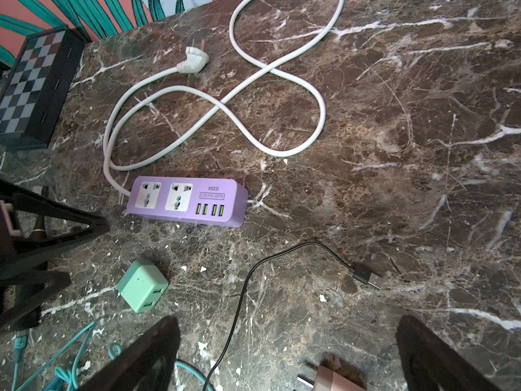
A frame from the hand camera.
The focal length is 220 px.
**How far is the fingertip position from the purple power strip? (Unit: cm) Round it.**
22 centimetres.

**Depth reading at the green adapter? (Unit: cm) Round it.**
26 centimetres.

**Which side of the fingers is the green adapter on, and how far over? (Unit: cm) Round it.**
Left 17 centimetres.

